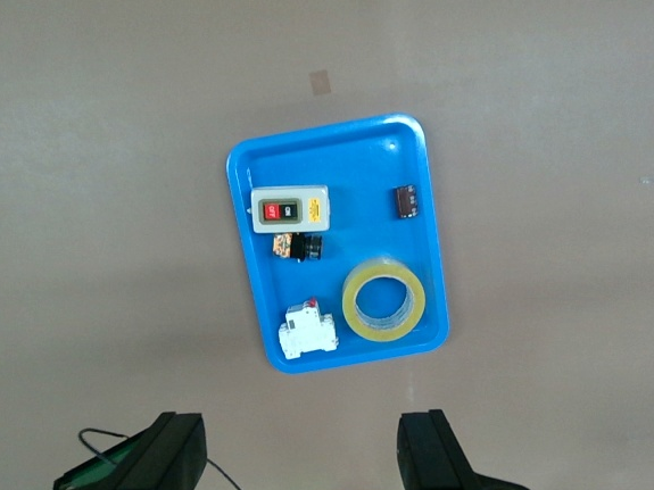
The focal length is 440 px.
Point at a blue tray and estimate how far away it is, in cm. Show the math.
Location: (363, 158)
Endpoints: (320, 127), (362, 361)
Span in the image = √((362 − 320)² + (361 − 127)²) = 238 px
True span ≈ 33.0 cm
Depth = focal length × true span / span in the image = 440 × 33.0 / 238 = 61.0 cm
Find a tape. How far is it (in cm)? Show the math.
Location: (375, 329)
Endpoints: (383, 257), (383, 341)
Span in the image = 341 − 257 = 84 px
True span ≈ 11.7 cm
Depth = focal length × true span / span in the image = 440 × 11.7 / 84 = 61.3 cm
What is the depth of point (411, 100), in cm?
58.7
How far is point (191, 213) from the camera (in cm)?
62.0
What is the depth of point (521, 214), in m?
0.620
